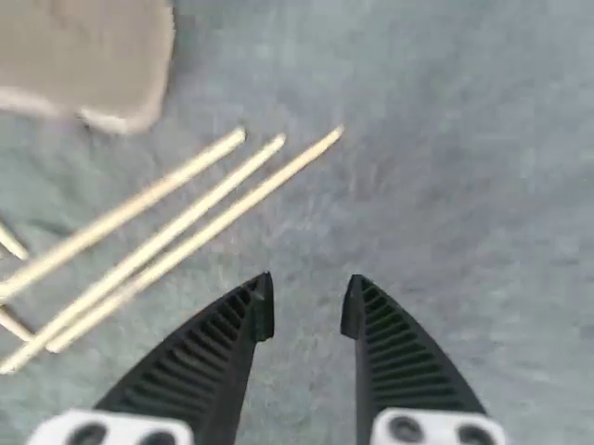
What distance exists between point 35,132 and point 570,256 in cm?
29.3

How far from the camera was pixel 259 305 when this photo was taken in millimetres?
115

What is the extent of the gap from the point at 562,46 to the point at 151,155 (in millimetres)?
224

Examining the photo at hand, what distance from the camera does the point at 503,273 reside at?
23.6 centimetres

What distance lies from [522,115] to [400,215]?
84 millimetres

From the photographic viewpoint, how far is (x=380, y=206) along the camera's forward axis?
22.6 cm

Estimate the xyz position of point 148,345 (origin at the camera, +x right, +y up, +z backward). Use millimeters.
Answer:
(-77, -68, -227)

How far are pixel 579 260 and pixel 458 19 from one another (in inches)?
5.86

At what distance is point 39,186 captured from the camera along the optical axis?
0.710 ft

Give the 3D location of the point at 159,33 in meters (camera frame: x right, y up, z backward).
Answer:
(-0.065, 0.090, -0.207)

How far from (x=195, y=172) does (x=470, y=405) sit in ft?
0.567

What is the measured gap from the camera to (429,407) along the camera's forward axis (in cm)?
8.1

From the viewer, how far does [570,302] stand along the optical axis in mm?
241

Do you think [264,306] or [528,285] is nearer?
[264,306]

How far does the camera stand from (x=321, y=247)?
0.227m

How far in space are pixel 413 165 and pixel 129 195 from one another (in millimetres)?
150

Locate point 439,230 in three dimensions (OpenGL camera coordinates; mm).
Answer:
(80, -7, -230)

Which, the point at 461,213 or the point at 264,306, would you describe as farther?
the point at 461,213

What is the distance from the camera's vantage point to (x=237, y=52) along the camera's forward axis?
8.41 inches

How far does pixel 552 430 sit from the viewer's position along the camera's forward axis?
0.251 m
